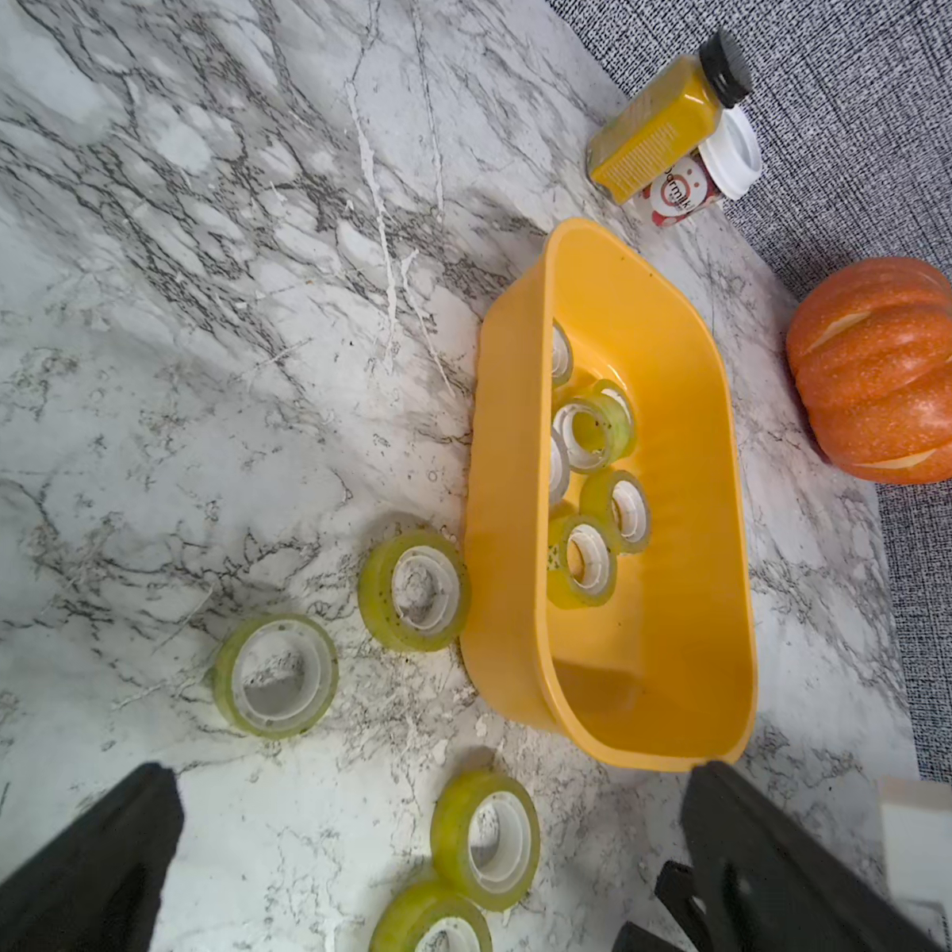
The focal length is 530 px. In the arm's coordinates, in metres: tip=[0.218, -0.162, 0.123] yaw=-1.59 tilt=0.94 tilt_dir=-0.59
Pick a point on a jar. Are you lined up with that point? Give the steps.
Jar: pixel (715, 173)
Spot straight below the gripper: (241, 726)
Gap right in the image ≈ 0.296 m
Gap up in the image ≈ 0.334 m
Image right, in the arm's axes = (cos(yaw), sin(yaw)) = (cos(-1.59), sin(-1.59)) = (-0.019, -1.000)
Image up, in the arm's axes = (-sin(yaw), cos(yaw)) = (1.000, -0.019)
Move = gap right × image right + gap up × image up = 0.296 × (-0.019, -1.000) + 0.334 × (1.000, -0.019) = (0.328, -0.302) m
Target = tip + move = (0.218, -0.162) + (0.328, -0.302) = (0.546, -0.464) m
Distance to move = √(0.328² + (-0.302)²) = 0.446 m
Lined up (within 0.02 m)? 0.446 ≥ 0.02, so no
